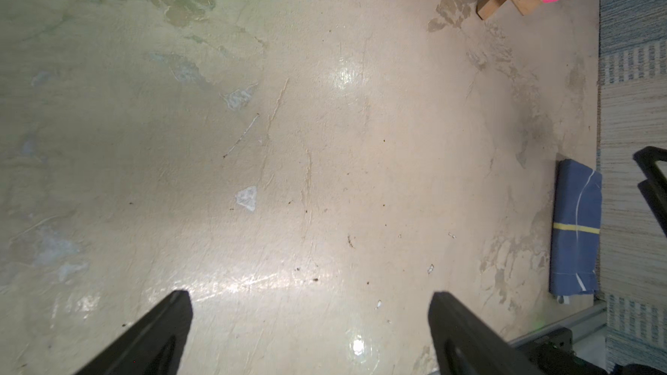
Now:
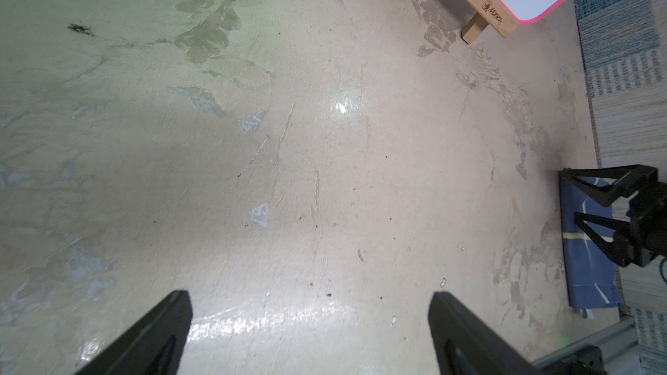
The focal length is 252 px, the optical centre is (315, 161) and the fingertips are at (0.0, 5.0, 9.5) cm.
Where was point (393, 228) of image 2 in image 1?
[385, 215]
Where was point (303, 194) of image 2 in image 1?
[294, 177]
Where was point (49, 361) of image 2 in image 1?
[20, 343]
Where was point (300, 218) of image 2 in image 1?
[290, 202]
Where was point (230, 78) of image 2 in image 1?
[217, 46]
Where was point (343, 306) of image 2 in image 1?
[329, 291]
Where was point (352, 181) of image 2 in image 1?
[346, 165]
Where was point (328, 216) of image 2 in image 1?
[319, 201]
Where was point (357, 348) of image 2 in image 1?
[341, 330]
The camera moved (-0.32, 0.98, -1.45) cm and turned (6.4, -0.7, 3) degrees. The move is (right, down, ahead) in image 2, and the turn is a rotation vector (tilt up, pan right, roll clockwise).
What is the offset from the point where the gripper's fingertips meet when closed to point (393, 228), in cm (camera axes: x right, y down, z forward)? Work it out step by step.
In image 1: (385, 215)
Lens distortion: small
With the camera's turn undone = (385, 215) rotated by (-6.4, 0.7, -3) degrees = (394, 242)
Shift in y = 242 − 228 = 14 px
Pixels from centre = 242 − 161 = 81 px
Depth = (focal length × move down − pixels from centre × move ahead) / shift = (252 × 0.98 − 81 × (-1.45)) / 14 = (246.96 − (-117.45)) / 14 = 364.41 / 14 = 26.0 cm
Right of the camera ≈ 8.0 cm
Down from the camera ≈ 6.5 cm
Offset = (right, down, depth) − fingertips = (8.0, 6.5, 26.0) − (0.0, 5.0, 9.5) = (8.0, 1.5, 16.5) cm
Between the fingers? no
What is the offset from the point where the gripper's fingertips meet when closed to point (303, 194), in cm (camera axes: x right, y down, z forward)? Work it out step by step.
In image 1: (294, 177)
Lens distortion: small, but non-square pixels can throw off triangulation
Estimated depth ≈ 21.8 cm
Right of the camera ≈ -1.0 cm
Down from the camera ≈ 2.6 cm
Offset = (right, down, depth) − fingertips = (-1.0, 2.6, 21.8) − (0.0, 5.0, 9.5) = (-1.0, -2.4, 12.3) cm
Between the fingers? no
